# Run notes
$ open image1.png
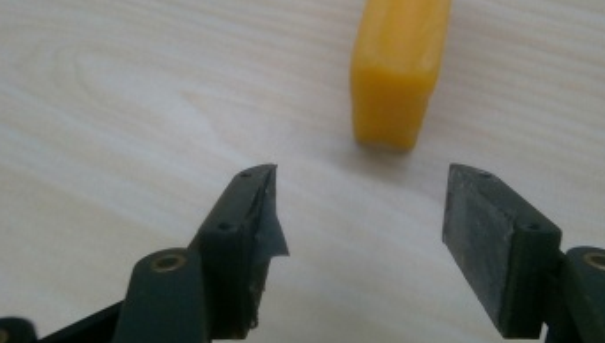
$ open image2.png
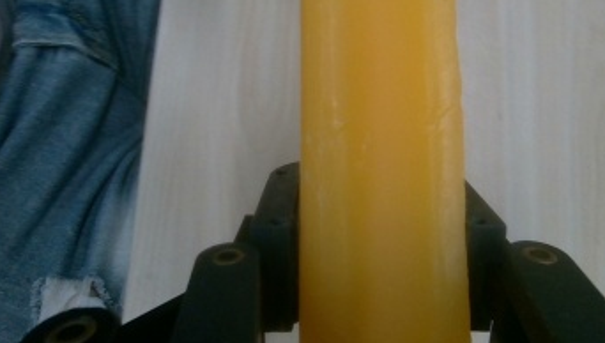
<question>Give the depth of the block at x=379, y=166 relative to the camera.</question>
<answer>The camera is 0.072 meters from the block at x=379, y=166.</answer>
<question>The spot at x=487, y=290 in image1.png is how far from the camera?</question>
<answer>The depth is 0.081 meters.</answer>
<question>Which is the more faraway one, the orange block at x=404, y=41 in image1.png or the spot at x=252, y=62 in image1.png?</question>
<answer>The spot at x=252, y=62 in image1.png, I'd say.</answer>
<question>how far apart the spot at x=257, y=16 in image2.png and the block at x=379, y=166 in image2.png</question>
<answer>Around 0.165 meters, point to point.</answer>
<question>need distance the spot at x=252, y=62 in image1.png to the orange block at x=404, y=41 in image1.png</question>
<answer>Somewhere around 0.096 meters.</answer>
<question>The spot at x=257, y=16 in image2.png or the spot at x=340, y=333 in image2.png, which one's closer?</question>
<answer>The spot at x=340, y=333 in image2.png.</answer>
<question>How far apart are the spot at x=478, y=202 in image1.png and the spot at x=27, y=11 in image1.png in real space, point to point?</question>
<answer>Somewhere around 0.269 meters.</answer>
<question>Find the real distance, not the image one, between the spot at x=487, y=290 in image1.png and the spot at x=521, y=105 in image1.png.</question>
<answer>About 0.134 meters, straight-line.</answer>
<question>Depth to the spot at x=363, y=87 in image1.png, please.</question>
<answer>I'd say 0.142 meters.</answer>
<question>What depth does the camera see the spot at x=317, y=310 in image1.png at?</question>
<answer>About 0.167 meters.</answer>
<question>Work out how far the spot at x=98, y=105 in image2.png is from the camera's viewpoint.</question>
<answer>That's 0.267 meters.</answer>
